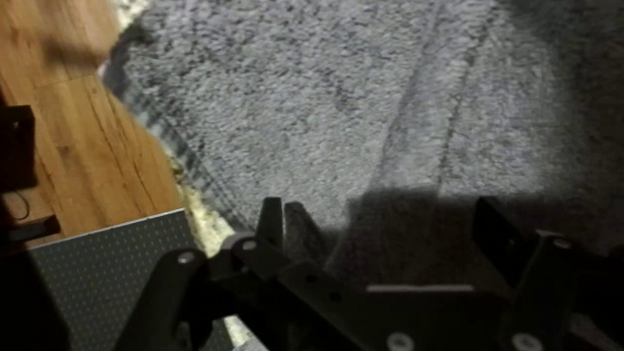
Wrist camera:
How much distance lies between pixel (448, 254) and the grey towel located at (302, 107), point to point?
Roughly 10.6 centimetres.
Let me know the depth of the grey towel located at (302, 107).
17.6 centimetres from the camera.
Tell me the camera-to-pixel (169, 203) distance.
115.9 centimetres, roughly.
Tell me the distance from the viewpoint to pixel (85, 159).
Roughly 107.7 centimetres.
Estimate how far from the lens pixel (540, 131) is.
Close to 16.2 centimetres.
